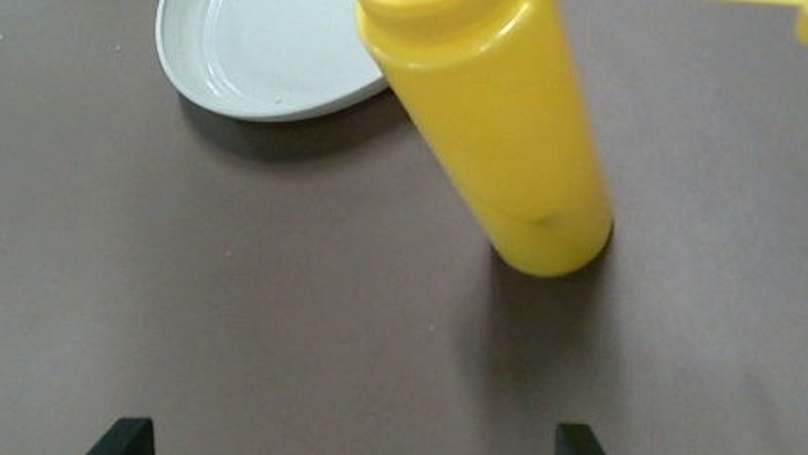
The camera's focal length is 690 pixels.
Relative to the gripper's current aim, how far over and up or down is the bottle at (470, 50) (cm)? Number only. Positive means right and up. 2.5, 9.1
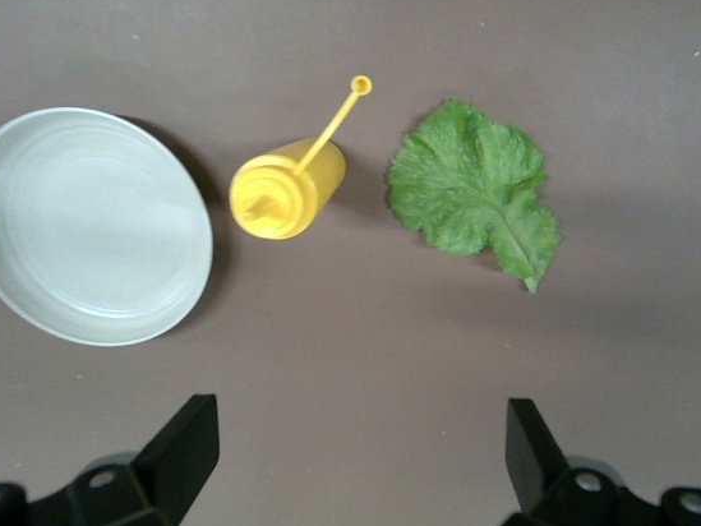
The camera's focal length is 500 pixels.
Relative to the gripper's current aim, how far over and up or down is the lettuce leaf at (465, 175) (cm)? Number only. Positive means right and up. 6.5, 7.5
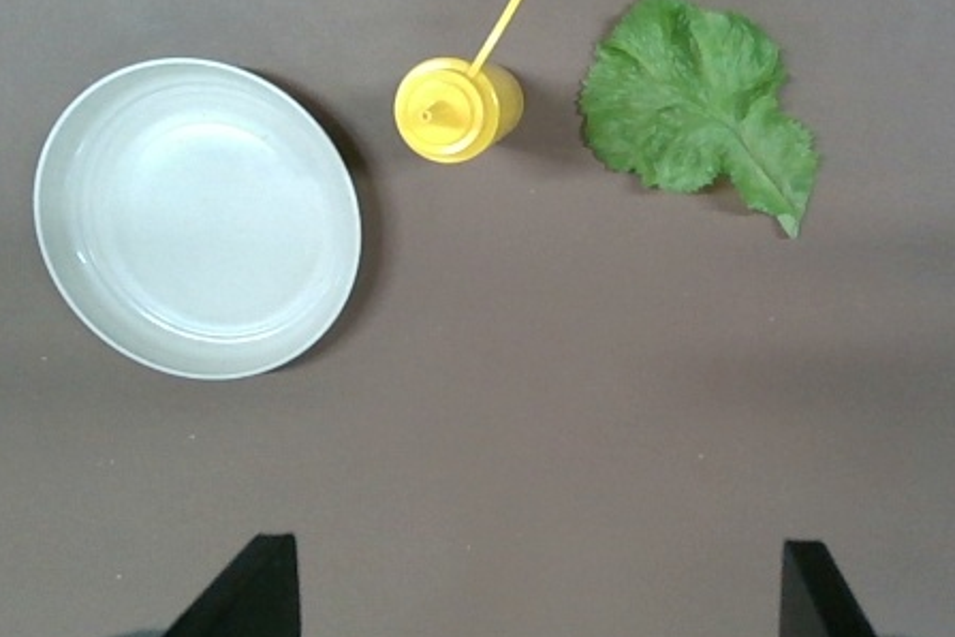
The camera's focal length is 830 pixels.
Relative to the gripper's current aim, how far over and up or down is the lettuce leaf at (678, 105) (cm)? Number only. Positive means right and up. 6.0, 11.1
